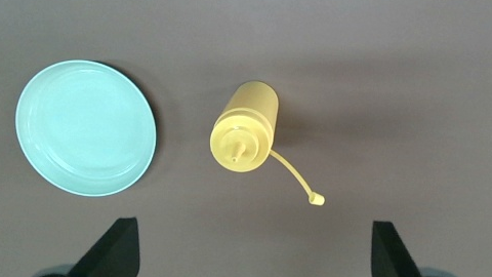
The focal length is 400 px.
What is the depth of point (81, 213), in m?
0.606
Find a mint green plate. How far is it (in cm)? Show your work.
Pixel: (85, 123)
Edges: (34, 76), (137, 179)
Apparent span = sqrt((137 - 34)^2 + (179 - 76)^2) = 146 px
True span ≈ 19.8 cm
Depth = focal length * true span / apparent span = 400 * 19.8 / 146 = 54.2 cm
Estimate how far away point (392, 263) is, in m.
0.118
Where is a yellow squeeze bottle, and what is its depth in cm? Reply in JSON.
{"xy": [243, 131], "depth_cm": 39.0}
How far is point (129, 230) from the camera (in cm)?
14.1
